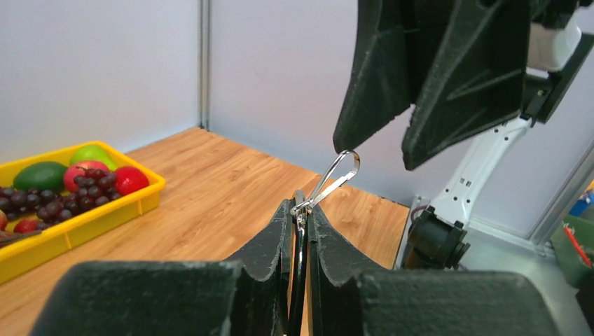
Q: Under 90 cm from the camera, the point at column 125, row 163? Reply YES or NO.
A: YES.
Q: How far away does the point at column 489, row 78 sit from the point where this was shot?
A: 15.6 cm.
Q: How far back from the lens is the point at column 385, row 241?
A: 65.3 cm.
Q: The point at column 494, row 56 closer than the point at column 66, row 154? Reply YES or NO.
A: YES.
Q: camera to the point at column 305, row 148 distance pls
A: 92.5 cm.
